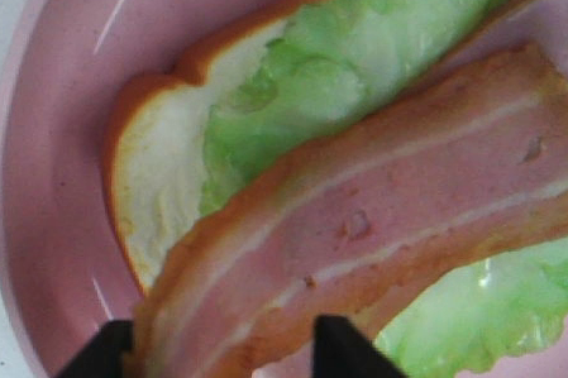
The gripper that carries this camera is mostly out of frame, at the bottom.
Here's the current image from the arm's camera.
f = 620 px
Measured left/right from the fingertips, the bacon at 487,163 sits 6 cm right.
The up/down offset of the bacon at 487,163 from the tool axis, in the end effector's frame, is 3 cm up.
